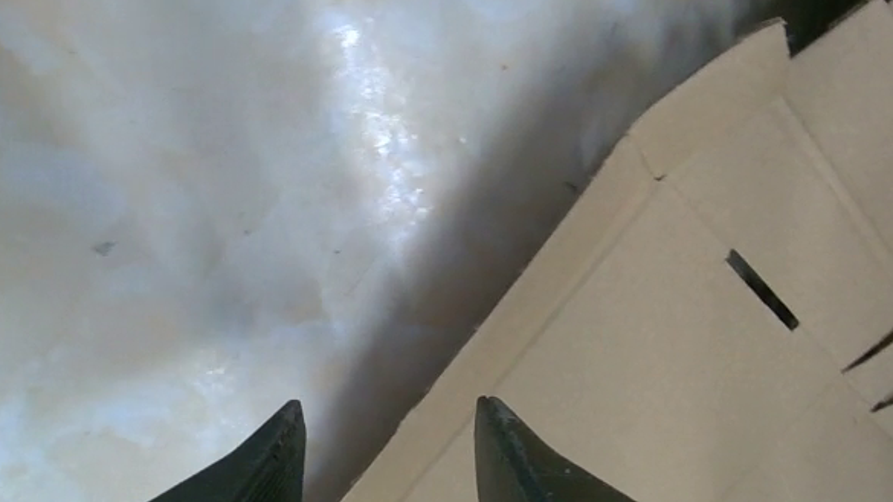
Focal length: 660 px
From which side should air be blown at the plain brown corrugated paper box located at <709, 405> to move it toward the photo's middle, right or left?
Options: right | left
right
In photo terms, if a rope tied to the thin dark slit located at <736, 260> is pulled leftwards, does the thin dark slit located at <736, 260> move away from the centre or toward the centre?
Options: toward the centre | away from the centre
toward the centre
